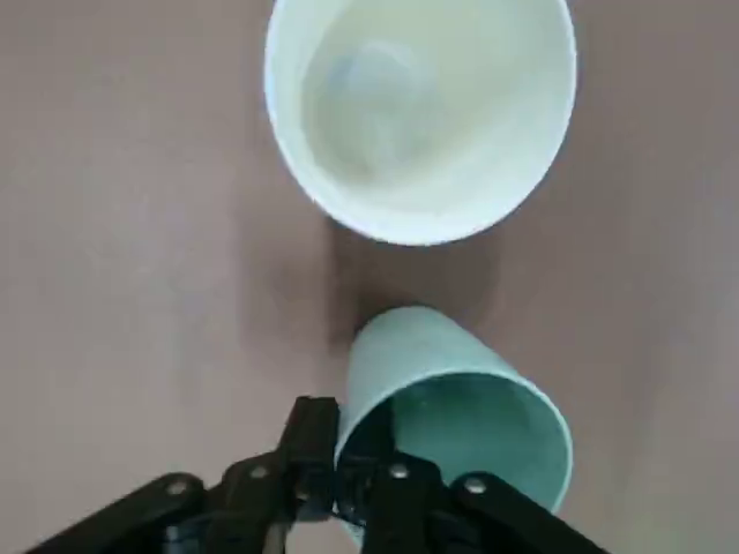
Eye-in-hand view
Input: Please tell me the depth of the spot at pixel column 416, row 45 as seen from the camera. A rough figure will do.
Output: I'd say 17 cm.
Input: Measured from the camera, is the spot at pixel column 233, row 530 farther than the spot at pixel column 131, row 406? Answer yes or no.
Output: no
Input: I want to know how far the spot at pixel column 696, row 60 is from the camera. A rough figure will do.
Output: About 20 cm.
Input: How far back from the lens is the spot at pixel column 547, row 322? A rough figure will do.
Output: About 23 cm from the camera.
Input: What's the range from the camera to the spot at pixel column 378, row 316? A rough figure will do.
Output: Its depth is about 21 cm.
